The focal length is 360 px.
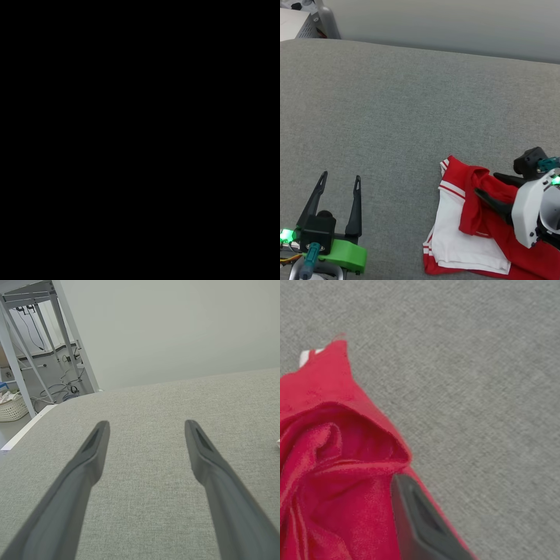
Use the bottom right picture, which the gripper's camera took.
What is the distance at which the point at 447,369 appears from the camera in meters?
0.198

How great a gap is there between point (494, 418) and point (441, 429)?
24 mm

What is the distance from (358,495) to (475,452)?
0.069 m

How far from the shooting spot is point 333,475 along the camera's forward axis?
0.119 metres

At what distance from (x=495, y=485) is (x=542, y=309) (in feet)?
0.350

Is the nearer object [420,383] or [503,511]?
[503,511]

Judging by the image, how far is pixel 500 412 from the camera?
0.188 meters

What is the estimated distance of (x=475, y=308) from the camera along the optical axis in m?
0.220

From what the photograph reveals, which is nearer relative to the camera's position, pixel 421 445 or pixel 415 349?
pixel 421 445

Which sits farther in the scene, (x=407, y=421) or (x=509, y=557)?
(x=407, y=421)

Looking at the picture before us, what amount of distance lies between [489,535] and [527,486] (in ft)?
0.091

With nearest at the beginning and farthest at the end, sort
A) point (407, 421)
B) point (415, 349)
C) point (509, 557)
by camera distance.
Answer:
point (509, 557) < point (407, 421) < point (415, 349)

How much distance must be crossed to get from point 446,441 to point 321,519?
0.077 metres

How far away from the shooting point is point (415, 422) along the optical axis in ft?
0.593

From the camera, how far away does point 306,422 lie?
11.7 cm

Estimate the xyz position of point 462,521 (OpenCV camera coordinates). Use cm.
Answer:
(1.7, 4.3, 16.1)

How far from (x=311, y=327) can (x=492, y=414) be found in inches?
4.34

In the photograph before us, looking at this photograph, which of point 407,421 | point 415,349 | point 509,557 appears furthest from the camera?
point 415,349

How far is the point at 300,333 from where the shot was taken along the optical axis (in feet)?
0.668

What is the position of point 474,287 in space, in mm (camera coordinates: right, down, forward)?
(29, -76, 229)

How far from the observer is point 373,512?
124 mm

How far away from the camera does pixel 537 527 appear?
163mm

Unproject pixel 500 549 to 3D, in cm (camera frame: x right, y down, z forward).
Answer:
(3.1, 5.3, 15.7)
